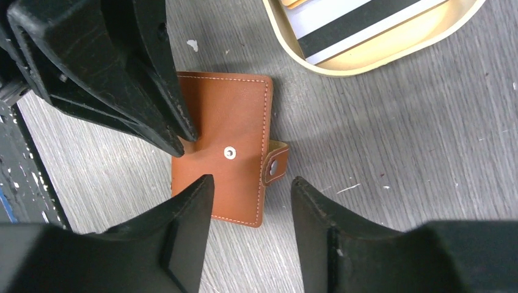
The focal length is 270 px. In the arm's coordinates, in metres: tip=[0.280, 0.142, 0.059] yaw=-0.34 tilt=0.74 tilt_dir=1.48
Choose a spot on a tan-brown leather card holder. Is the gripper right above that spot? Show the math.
Tan-brown leather card holder: at (234, 152)
Going straight down, the gripper lands at: (259, 171)
Gap right in the picture: about -0.017 m
Gap up in the picture: about 0.011 m
Picture right, in the arm's axes = (cos(yaw), sin(yaw)) = (cos(-0.34), sin(-0.34)) = (0.943, -0.333)
Picture up, in the arm's axes = (-sin(yaw), cos(yaw)) = (0.333, 0.943)
Move = gap right * picture right + gap up * picture up = -0.017 * (0.943, -0.333) + 0.011 * (0.333, 0.943) = (-0.012, 0.016) m
Target = tip + move = (0.280, 0.142) + (-0.012, 0.016) = (0.268, 0.158) m
Length of the move = sqrt((-0.012)^2 + 0.016^2) = 0.02000 m
Lined up (within 0.02 m)? 0.02000 >= 0.02, so no
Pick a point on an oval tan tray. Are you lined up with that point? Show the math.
Oval tan tray: at (429, 27)
Going straight down, the gripper lands at: (259, 171)
Gap right in the picture: about 0.097 m
Gap up in the picture: about 0.086 m
Picture right, in the arm's axes = (cos(yaw), sin(yaw)) = (cos(-0.34), sin(-0.34)) = (0.943, -0.333)
Picture up, in the arm's axes = (-sin(yaw), cos(yaw)) = (0.333, 0.943)
Move = gap right * picture right + gap up * picture up = 0.097 * (0.943, -0.333) + 0.086 * (0.333, 0.943) = (0.120, 0.049) m
Target = tip + move = (0.280, 0.142) + (0.120, 0.049) = (0.400, 0.191) m
Length of the move = sqrt(0.120^2 + 0.049^2) = 0.130 m
Lined up (within 0.02 m)? 0.130 >= 0.02, so no
